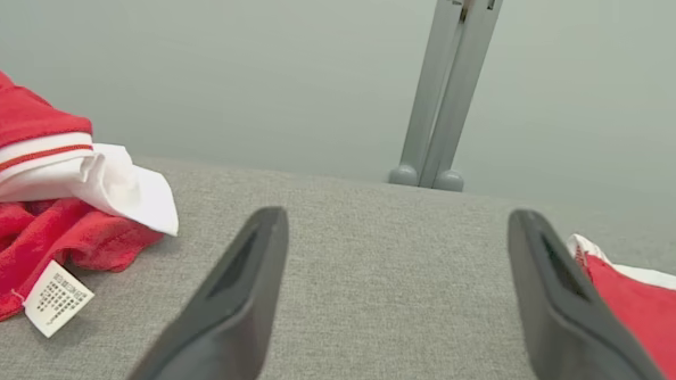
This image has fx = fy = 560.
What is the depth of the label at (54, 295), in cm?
24.7
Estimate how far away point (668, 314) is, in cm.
28.8
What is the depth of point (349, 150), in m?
0.76
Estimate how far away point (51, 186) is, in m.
0.28
